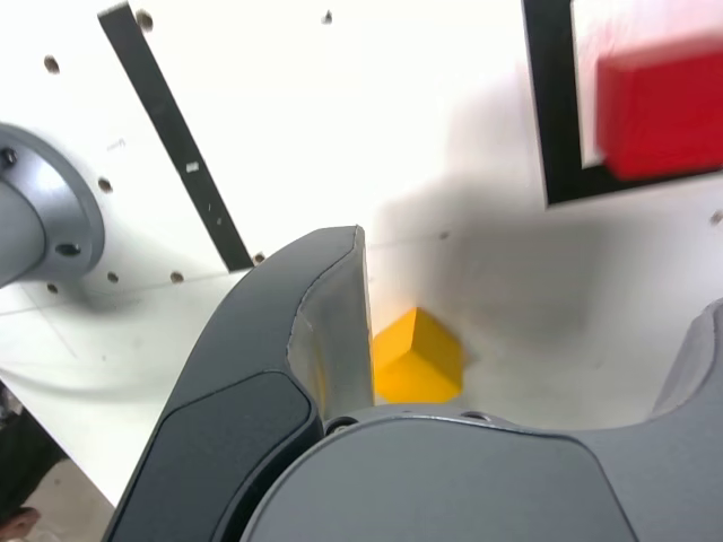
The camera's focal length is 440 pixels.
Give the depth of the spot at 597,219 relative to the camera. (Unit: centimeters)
21.7 centimeters.
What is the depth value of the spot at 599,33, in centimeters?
17.8 centimeters.
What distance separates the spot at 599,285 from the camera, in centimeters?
23.4 centimeters.
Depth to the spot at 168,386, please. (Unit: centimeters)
35.3 centimeters.
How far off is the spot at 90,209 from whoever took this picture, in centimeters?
26.9 centimeters.
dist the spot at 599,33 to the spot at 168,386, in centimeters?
36.0 centimeters.
